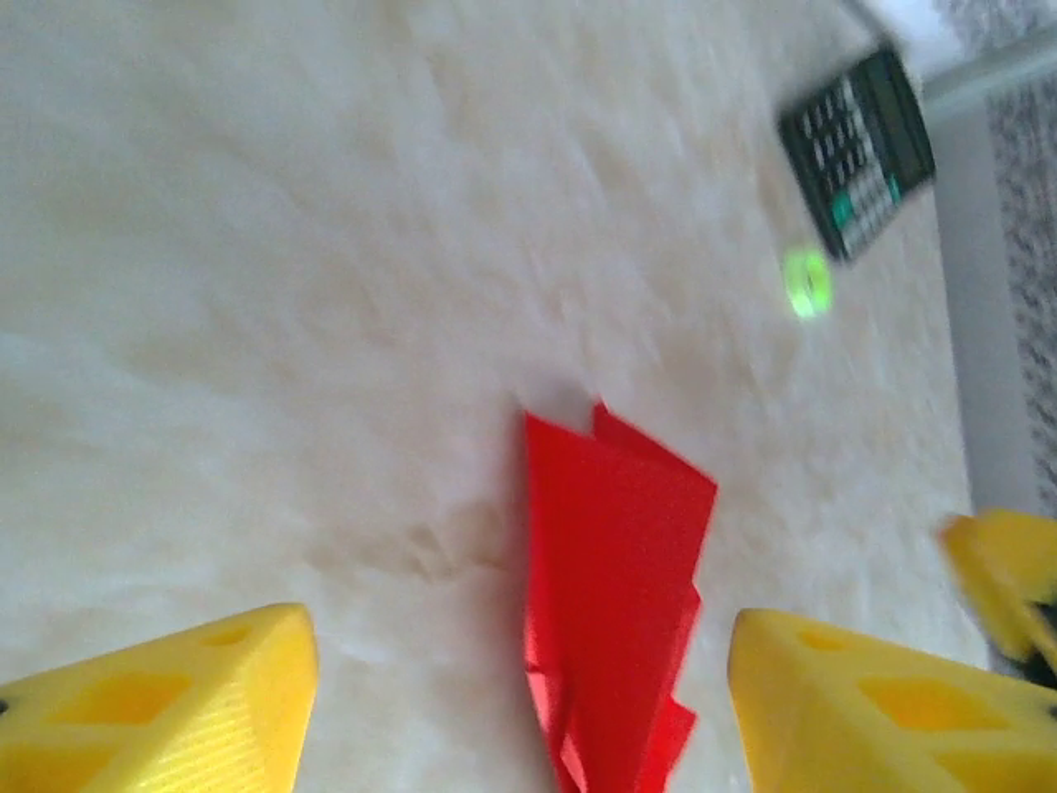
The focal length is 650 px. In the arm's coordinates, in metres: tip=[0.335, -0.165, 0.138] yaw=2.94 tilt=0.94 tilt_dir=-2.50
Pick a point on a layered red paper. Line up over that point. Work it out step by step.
Layered red paper: pixel (621, 511)
Going straight down, the gripper lands at: (228, 582)
Offset right in the picture ≈ 0.115 m
Offset up in the picture ≈ 0.021 m
Picture right, in the arm's axes = (cos(yaw), sin(yaw)) = (cos(2.94), sin(2.94)) = (-0.980, 0.200)
Picture up, in the arm's axes = (-sin(yaw), cos(yaw)) = (-0.200, -0.980)
Move = offset right × picture right + offset up × picture up = 0.115 × (-0.980, 0.200) + 0.021 × (-0.200, -0.980) = (-0.117, 0.002) m
Target = tip + move = (0.335, -0.165) + (-0.117, 0.002) = (0.218, -0.163) m
Length of the move = √((-0.117)² + 0.002²) = 0.117 m
Lined up to begin with (within 0.02 m)? 0.117 ≥ 0.02, so no
